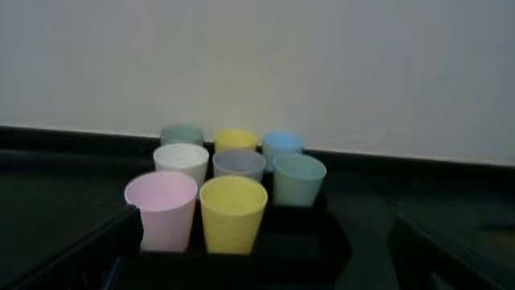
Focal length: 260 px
> Sweeping across the picture rightward, which of the pink cup @ x=159, y=192 or the blue cup @ x=274, y=140 gets touched first?
The pink cup.
> If the photo were flipped upside down, which of the pink cup @ x=159, y=192 or the blue cup @ x=274, y=140 would end up nearer the bottom edge?
The blue cup.
> If you spun the picture half a turn, which of the yellow cup @ x=233, y=194 or the blue cup @ x=274, y=140 would sit higher in the frame?
The yellow cup.
> Splitting the image with a vertical line between the blue cup @ x=274, y=140 and the pink cup @ x=159, y=192, is the pink cup @ x=159, y=192 in the right or left part?
Left.
> Considering only the pink cup @ x=159, y=192 and the blue cup @ x=274, y=140, is the pink cup @ x=159, y=192 in the foreground or the background?
The foreground.
> Suppose a sound pulse were emitted from the camera. Which would it hit sooner, the pink cup @ x=159, y=192 or the blue cup @ x=274, y=140?
The pink cup.
